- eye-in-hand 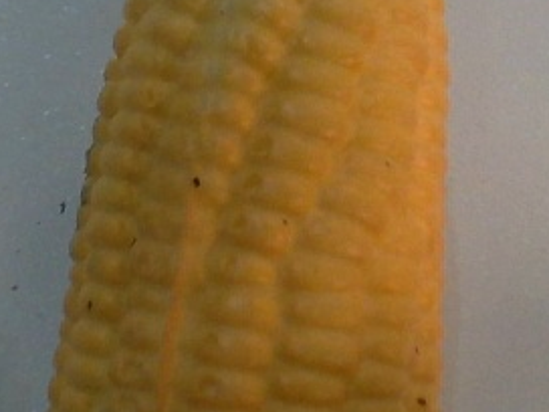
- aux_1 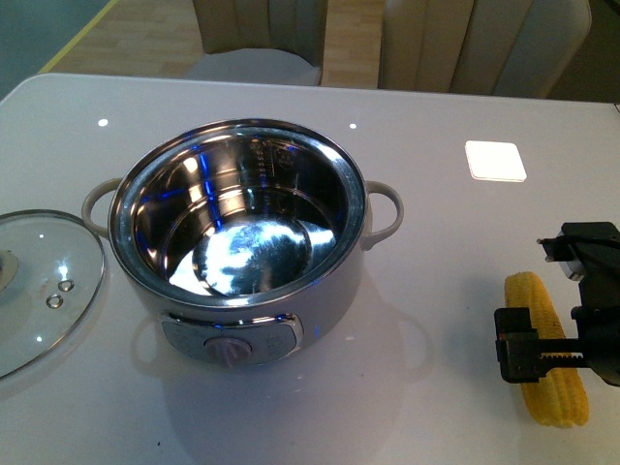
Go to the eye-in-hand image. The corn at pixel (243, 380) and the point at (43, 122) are 3 inches apart.
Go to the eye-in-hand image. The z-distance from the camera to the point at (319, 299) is 3 inches.
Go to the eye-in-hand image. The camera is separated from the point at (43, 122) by 5 inches.
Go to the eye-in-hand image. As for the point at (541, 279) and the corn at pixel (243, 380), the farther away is the point at (541, 279).
